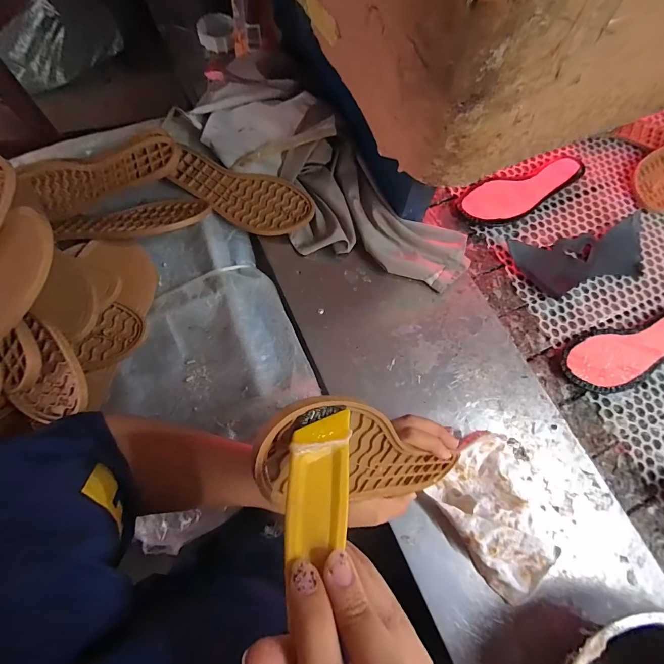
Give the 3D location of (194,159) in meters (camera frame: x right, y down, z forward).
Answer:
(-0.191, -0.241, 0.480)

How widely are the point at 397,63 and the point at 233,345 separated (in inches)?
12.96

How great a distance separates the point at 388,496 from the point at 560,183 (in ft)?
1.75

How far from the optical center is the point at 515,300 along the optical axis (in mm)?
476

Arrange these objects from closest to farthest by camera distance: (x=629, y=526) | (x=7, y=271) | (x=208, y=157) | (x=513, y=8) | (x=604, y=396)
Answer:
(x=513, y=8) → (x=7, y=271) → (x=629, y=526) → (x=604, y=396) → (x=208, y=157)

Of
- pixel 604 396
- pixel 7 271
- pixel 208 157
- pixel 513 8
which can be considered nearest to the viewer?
pixel 513 8

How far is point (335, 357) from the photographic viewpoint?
1.335 ft

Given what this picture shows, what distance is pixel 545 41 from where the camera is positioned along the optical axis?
0.26 metres

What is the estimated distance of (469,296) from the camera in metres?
0.44

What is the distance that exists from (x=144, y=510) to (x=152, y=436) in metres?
0.06

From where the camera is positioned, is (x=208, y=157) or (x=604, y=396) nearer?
(x=604, y=396)

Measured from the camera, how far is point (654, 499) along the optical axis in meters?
0.40

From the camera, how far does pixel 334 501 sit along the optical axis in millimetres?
180

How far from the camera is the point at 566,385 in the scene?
0.44 metres

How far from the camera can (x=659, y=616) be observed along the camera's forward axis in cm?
28.4

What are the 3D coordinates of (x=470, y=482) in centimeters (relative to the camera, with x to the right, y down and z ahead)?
(14.8, 16.1, 36.8)

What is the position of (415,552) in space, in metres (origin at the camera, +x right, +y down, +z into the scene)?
(0.084, 0.221, 0.345)

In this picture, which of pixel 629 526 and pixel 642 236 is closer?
pixel 629 526

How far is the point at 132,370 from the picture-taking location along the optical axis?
1.294 ft

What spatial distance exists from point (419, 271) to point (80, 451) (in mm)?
389

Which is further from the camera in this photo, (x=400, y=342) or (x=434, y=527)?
(x=400, y=342)

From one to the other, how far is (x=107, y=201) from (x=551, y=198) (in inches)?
25.34

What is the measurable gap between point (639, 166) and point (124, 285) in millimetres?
780
